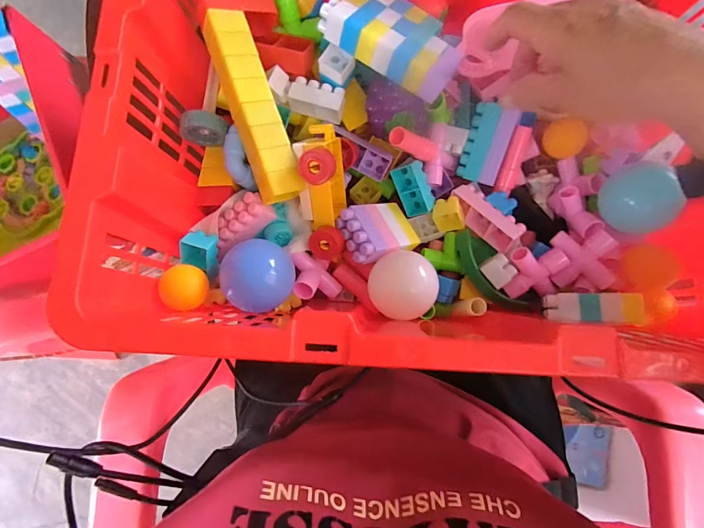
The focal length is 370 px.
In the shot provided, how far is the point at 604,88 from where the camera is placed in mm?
214

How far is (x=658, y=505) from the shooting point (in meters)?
0.33

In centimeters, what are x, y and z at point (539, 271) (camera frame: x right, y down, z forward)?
(16.1, 0.6, 32.0)

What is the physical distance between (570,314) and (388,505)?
0.20 metres

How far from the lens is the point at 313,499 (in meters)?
0.23

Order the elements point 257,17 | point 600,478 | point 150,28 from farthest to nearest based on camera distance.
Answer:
point 600,478
point 257,17
point 150,28

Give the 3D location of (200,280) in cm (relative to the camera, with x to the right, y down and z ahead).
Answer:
(-12.1, 1.3, 29.6)

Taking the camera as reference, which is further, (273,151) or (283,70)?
(283,70)

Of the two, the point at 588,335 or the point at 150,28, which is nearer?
the point at 588,335

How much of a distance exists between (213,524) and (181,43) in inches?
13.24

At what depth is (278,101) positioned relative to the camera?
327mm

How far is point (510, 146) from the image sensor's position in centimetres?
34.3

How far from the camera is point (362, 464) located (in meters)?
0.27

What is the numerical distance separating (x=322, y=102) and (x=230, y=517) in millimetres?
307

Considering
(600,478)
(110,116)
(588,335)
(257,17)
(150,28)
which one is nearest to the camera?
(588,335)

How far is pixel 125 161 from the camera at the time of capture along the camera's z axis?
0.25m

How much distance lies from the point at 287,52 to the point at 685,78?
275 millimetres

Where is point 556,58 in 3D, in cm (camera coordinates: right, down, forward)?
(12.4, -12.4, 22.7)

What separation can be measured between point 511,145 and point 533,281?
12.6 cm

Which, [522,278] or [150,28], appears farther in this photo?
[522,278]

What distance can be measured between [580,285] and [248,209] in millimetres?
291

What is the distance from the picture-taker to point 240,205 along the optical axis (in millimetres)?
313

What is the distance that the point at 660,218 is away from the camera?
294 mm
